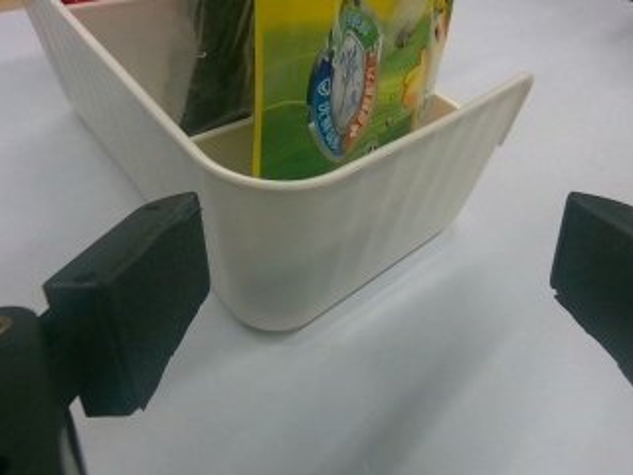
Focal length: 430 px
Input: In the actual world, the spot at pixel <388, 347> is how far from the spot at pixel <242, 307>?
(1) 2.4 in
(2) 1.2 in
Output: (1)
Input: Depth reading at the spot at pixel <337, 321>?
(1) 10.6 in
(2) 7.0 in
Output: (2)
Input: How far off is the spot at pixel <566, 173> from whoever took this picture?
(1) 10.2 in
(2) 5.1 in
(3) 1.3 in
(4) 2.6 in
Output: (1)
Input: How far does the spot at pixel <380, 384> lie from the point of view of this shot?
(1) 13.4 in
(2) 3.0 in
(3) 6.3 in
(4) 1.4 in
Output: (3)
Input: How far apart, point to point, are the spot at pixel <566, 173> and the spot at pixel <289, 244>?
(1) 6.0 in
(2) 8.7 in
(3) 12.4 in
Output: (2)
